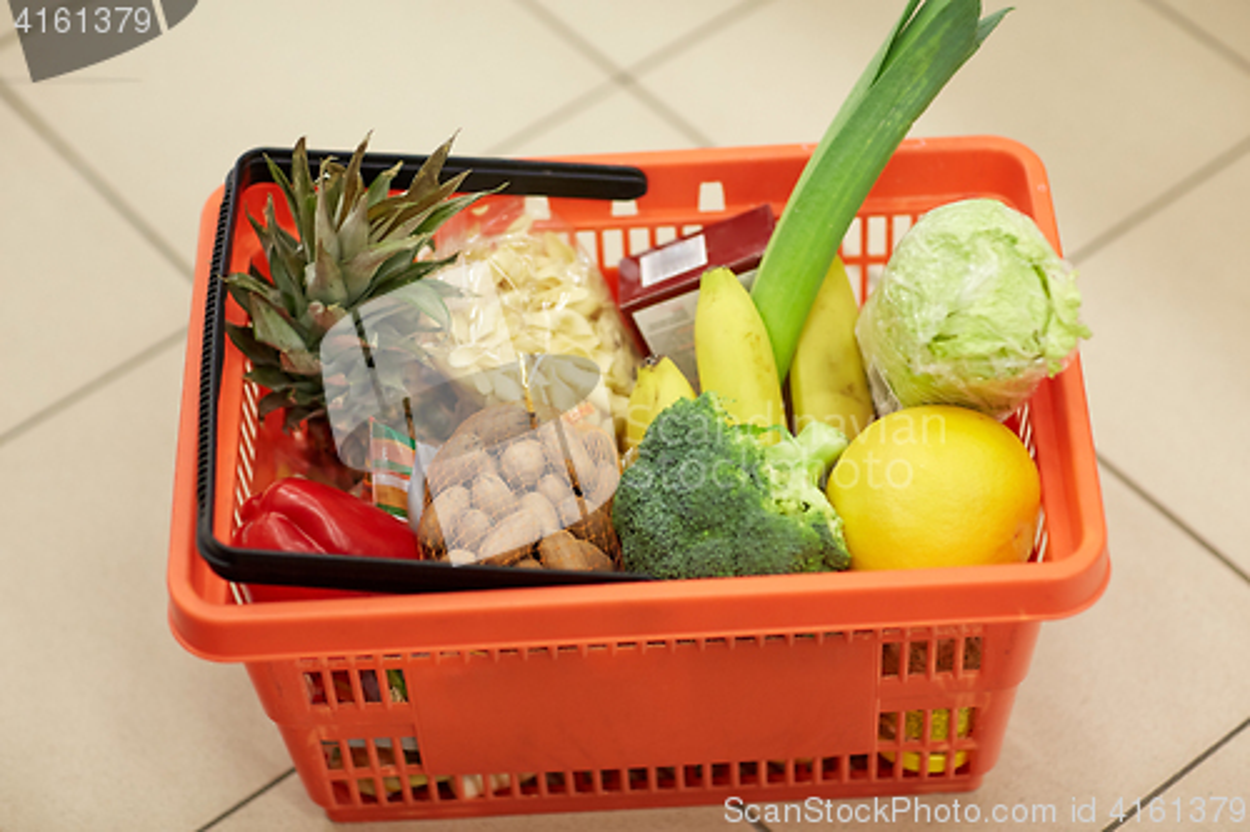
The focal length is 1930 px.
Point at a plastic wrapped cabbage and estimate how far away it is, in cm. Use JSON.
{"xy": [968, 313], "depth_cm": 93.2}
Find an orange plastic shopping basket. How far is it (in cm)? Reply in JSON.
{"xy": [656, 640], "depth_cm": 92.1}
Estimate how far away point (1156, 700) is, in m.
1.088
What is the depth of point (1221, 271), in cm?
128.9
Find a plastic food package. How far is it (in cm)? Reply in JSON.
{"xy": [533, 316], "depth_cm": 106.0}
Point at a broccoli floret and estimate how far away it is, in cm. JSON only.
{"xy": [728, 498], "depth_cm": 93.5}
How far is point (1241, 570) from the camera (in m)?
1.143
